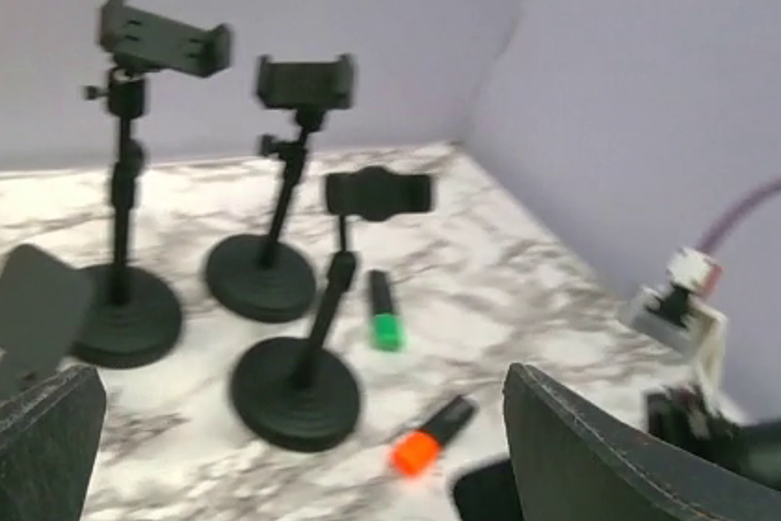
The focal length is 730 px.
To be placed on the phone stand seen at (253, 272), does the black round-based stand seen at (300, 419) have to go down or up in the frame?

Up

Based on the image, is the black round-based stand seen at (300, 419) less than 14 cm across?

Yes

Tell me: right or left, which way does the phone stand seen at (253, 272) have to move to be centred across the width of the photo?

Right

